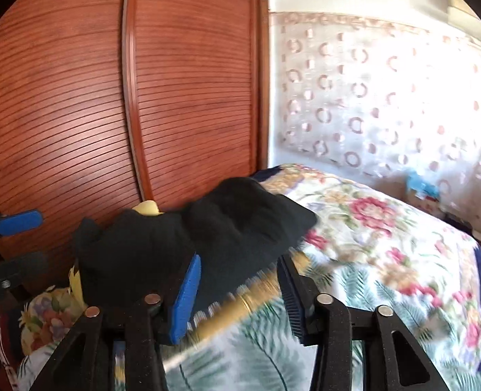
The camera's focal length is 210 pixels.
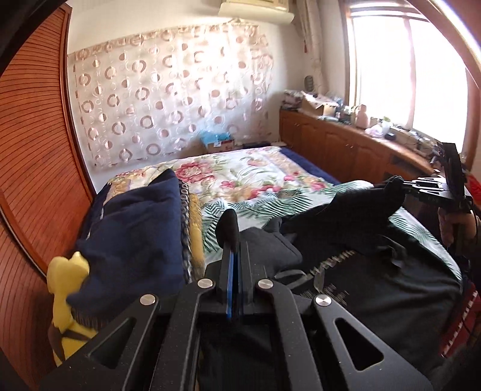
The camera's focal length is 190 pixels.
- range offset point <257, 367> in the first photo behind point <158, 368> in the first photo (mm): 156
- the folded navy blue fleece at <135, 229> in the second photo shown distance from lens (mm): 226
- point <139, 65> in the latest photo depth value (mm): 1247
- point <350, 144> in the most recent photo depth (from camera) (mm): 1270
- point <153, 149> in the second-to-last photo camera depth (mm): 518
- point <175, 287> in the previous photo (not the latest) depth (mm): 77
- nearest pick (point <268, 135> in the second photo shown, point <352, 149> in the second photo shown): point <352, 149> in the second photo shown
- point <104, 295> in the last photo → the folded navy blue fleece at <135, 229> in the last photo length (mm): 103
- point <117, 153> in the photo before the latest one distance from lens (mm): 439
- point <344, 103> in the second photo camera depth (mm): 1517
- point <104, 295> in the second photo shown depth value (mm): 149
